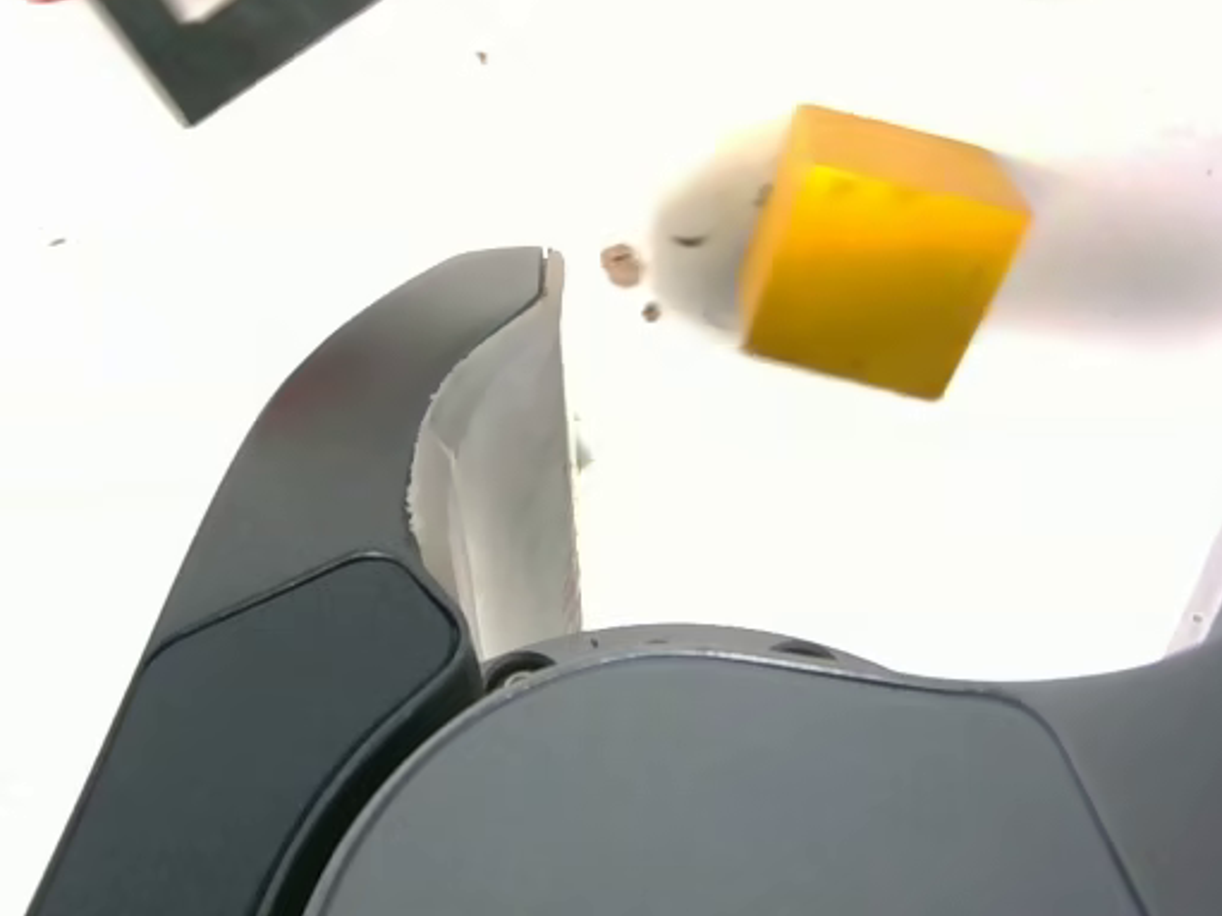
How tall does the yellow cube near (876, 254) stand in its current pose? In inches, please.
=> 1.7 inches
